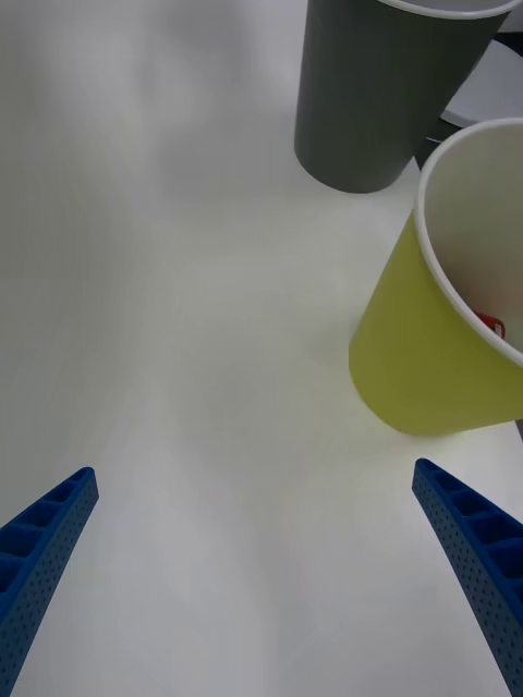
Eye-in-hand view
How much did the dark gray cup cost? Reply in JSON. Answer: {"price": null, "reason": "The photo can't show what the cup cost."}
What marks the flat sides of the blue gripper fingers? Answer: They are covered in a pattern of small dots.
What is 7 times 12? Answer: It's 84.
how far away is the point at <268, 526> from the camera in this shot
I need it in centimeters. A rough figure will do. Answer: 40 cm
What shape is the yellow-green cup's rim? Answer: The rim is round.
